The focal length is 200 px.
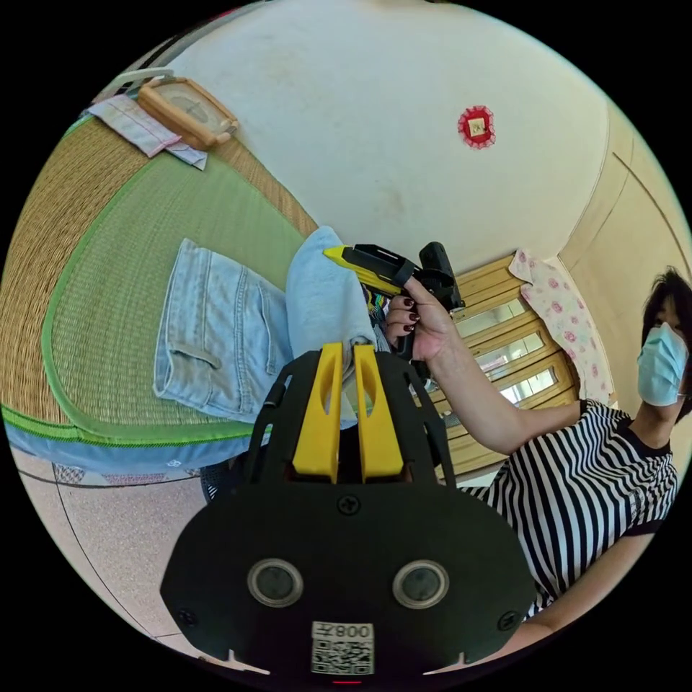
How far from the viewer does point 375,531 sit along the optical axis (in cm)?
4.0

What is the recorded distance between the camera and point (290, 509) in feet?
0.147

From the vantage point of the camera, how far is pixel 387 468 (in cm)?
6.2

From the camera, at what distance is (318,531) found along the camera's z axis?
40mm

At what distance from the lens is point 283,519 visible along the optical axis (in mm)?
42

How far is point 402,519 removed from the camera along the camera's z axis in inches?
1.69

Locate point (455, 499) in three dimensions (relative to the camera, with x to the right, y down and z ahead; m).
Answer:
(0.031, 0.044, 0.046)

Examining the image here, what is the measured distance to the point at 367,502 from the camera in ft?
0.156

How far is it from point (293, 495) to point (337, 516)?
1.4 centimetres

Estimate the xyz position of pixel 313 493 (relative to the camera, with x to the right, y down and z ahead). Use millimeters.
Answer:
(-11, 40, 49)

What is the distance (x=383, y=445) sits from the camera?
6.9 centimetres

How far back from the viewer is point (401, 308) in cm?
25.1

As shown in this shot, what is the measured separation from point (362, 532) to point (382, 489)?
0.014 meters

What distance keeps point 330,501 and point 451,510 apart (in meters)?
0.035

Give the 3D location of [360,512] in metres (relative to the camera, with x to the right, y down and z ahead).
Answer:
(0.003, 0.044, 0.045)
